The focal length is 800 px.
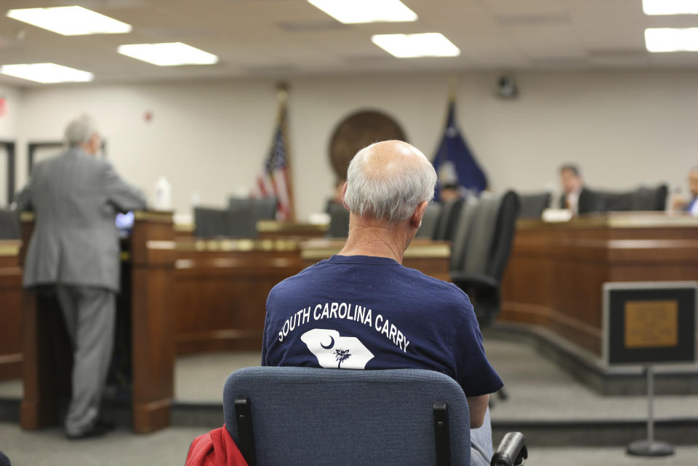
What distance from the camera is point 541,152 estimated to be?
10.9 metres

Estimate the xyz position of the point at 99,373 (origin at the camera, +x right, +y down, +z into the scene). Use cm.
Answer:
(-127, 72, 407)

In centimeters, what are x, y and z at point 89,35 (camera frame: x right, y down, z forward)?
(-279, -212, 853)

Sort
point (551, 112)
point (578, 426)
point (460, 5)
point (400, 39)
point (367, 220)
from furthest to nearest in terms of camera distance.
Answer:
1. point (551, 112)
2. point (400, 39)
3. point (460, 5)
4. point (578, 426)
5. point (367, 220)

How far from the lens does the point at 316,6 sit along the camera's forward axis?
24.2 ft

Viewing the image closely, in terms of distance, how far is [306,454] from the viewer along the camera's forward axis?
4.60 feet

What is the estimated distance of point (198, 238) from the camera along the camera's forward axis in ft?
22.3

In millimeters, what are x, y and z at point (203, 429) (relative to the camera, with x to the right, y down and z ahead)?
(-774, 1050, 4250)

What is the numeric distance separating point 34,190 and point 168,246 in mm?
736

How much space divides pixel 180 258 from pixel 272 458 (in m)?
4.49

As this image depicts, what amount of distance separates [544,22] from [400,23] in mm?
1462

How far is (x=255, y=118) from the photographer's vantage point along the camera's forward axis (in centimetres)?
1166

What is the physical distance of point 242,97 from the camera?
11703mm

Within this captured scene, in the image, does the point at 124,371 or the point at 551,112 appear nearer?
the point at 124,371

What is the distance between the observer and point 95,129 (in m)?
4.24

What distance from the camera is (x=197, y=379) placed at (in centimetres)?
496

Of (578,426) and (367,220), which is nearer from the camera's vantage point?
(367,220)

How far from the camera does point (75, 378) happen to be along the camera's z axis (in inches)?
159

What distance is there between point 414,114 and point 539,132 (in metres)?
1.73

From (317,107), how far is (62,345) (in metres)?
7.56

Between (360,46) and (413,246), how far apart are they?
5978 millimetres

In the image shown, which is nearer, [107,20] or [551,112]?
[107,20]

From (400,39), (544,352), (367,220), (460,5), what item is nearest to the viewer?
(367,220)
